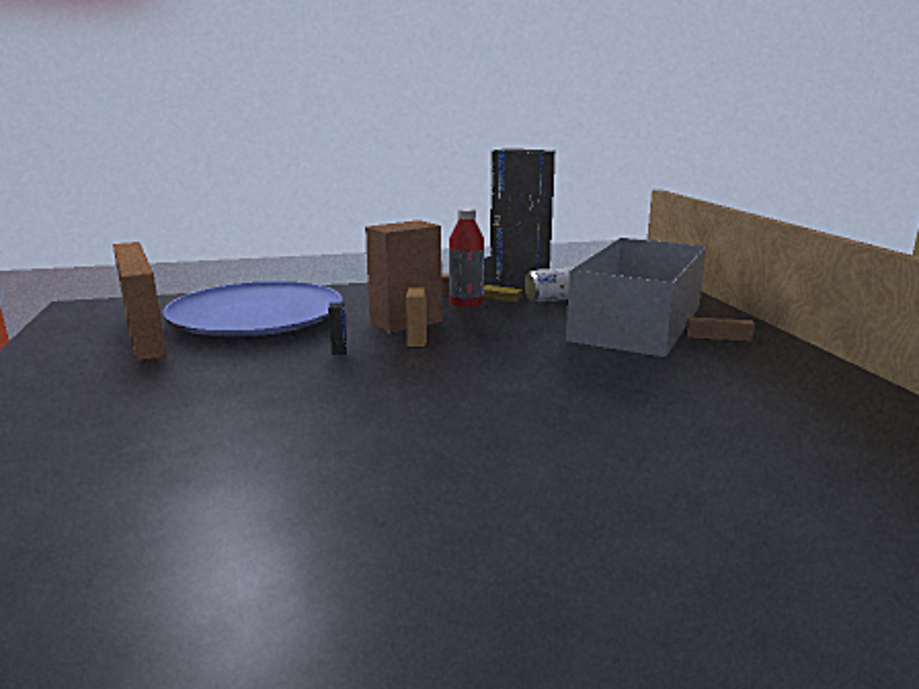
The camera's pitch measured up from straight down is 70°.
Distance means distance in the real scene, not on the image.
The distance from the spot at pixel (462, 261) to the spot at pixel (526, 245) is 0.140 meters.
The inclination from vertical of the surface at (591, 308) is 0°.
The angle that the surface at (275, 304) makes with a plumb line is 87°.
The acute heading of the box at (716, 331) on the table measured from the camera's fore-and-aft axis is 80°.
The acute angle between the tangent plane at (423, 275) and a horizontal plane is 90°.
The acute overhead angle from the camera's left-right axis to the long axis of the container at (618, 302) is 62°.
